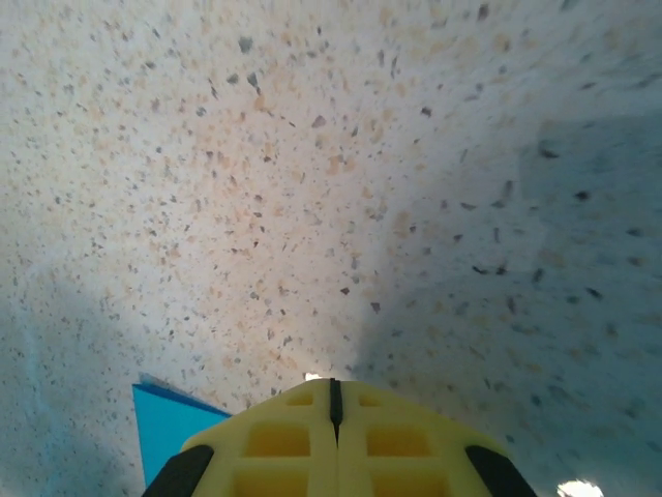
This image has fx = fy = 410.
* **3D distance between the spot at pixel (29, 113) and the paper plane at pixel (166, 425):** 13.2 centimetres
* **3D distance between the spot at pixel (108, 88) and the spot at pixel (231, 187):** 6.2 centimetres
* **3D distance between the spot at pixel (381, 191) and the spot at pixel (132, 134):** 8.8 centimetres
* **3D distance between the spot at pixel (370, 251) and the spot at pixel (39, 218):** 15.3 centimetres
